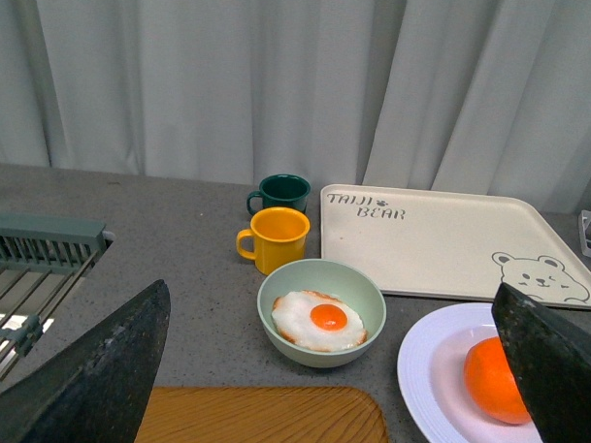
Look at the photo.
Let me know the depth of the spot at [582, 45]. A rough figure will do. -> 561 millimeters.
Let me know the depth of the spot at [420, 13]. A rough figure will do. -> 548 millimeters.
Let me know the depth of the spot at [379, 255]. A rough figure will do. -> 572 millimeters.
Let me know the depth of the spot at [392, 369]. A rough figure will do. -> 413 millimeters.
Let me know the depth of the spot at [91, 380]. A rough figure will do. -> 66 millimeters.
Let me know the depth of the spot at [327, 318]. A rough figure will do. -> 431 millimeters.
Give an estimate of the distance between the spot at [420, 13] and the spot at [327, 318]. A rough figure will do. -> 444 millimeters.
